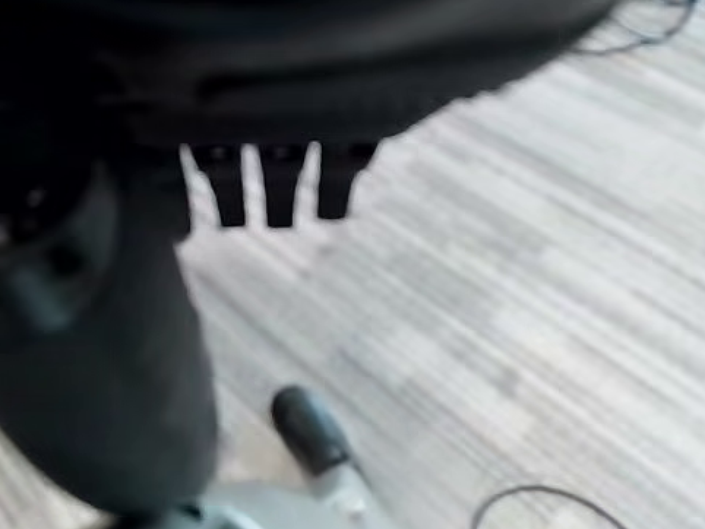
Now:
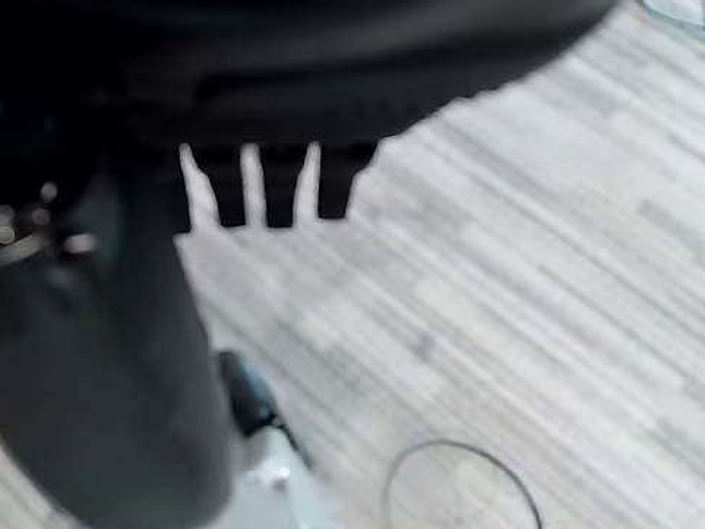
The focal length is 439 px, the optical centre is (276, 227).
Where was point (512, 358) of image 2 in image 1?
[611, 395]
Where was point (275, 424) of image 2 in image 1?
[348, 464]
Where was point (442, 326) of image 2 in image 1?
[527, 359]
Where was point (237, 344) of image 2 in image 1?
[303, 379]
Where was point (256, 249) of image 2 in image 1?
[319, 281]
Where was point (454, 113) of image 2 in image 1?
[521, 132]
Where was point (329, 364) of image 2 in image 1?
[404, 401]
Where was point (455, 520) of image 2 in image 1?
out of view
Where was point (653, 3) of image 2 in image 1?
out of view
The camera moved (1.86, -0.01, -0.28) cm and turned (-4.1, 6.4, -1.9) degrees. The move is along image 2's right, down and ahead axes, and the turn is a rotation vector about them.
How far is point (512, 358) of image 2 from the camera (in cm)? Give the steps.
Same point in image 1: (611, 395)
Lens distortion: small
Without the rotation = (611, 395) rotated by (4.1, -6.4, 1.9) degrees = (528, 358)
Shift in x = 528 - 512 = 16 px
Pixels from centre = 528 - 276 = 252 px
Depth = (focal length · move right - pixels from centre · move ahead) / shift = (439 · 1.86 - 252 · (-0.28)) / 16 = (816.54 - (-70.56)) / 16 = 887.1 / 16 = 55.4 cm
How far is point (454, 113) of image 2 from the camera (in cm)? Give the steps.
Same point in image 1: (521, 132)
Lens distortion: small
Without the rotation = (521, 132) rotated by (4.1, -6.4, 1.9) degrees = (467, 112)
Shift in x = 467 - 454 = 13 px
Pixels from centre = 467 - 276 = 191 px
Depth = (focal length · move right - pixels from centre · move ahead) / shift = (439 · 1.86 - 191 · (-0.28)) / 13 = (816.54 - (-53.48)) / 13 = 870.02 / 13 = 66.9 cm
